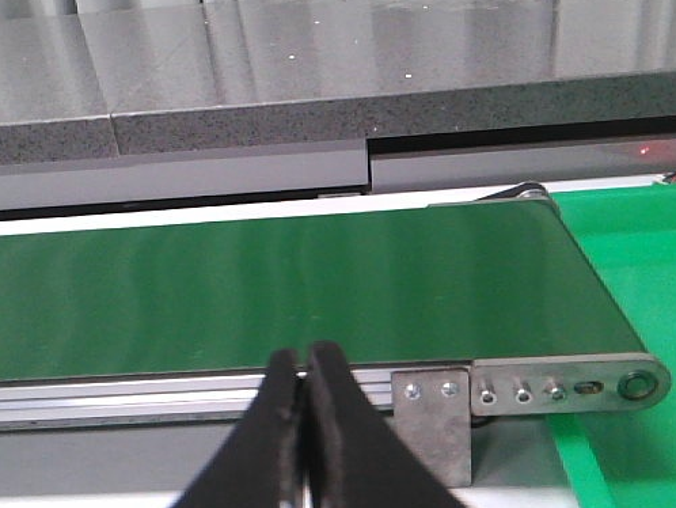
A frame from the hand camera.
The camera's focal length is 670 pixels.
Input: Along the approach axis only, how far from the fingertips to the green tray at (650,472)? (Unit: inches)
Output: It's 6.1 inches.
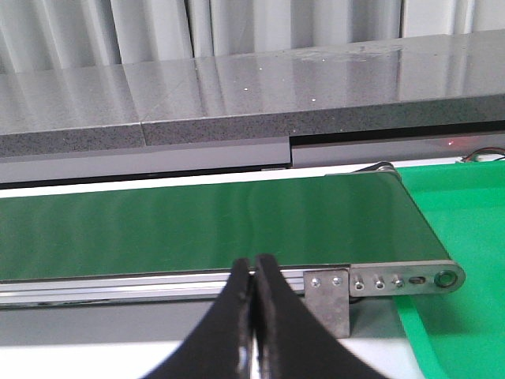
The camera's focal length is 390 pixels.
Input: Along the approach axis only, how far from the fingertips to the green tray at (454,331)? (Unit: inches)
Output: It's 6.1 inches.
